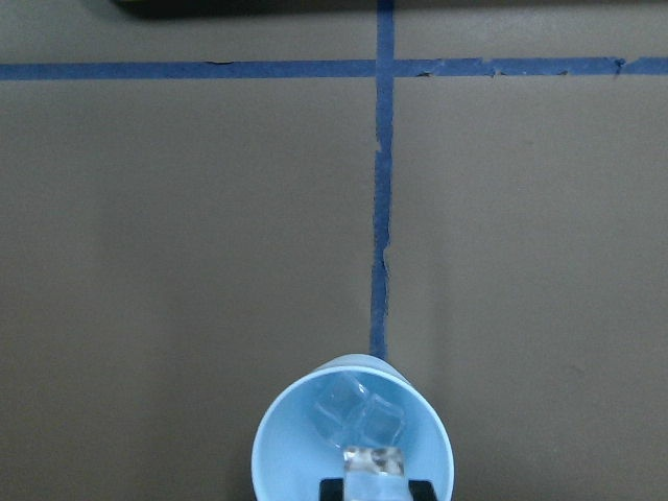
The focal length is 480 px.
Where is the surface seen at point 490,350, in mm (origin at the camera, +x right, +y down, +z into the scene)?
(84, 55, 262)

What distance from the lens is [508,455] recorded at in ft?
0.853

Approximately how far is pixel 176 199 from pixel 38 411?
0.148m

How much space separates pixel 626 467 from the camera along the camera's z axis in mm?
255

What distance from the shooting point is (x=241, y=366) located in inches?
10.73

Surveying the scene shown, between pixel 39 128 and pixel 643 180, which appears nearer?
pixel 643 180

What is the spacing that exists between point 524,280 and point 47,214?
275mm

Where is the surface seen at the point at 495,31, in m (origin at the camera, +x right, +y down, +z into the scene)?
(0.088, -0.120, 0.266)

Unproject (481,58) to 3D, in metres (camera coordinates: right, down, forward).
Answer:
(0.081, -0.105, 0.267)

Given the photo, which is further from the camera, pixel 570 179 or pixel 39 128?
pixel 39 128

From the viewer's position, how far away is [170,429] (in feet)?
0.901

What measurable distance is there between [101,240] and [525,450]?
0.265 meters

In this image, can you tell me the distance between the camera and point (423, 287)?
10.47 inches

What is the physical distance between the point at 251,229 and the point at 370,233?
0.221ft

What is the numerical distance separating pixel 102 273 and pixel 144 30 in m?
0.144

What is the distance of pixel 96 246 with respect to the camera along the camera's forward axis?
28.1cm

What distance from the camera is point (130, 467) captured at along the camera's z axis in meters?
0.276

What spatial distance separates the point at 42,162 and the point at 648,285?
0.349 metres

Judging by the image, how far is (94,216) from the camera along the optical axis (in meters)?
0.281

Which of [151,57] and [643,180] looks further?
[151,57]

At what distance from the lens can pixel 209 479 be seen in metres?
0.272
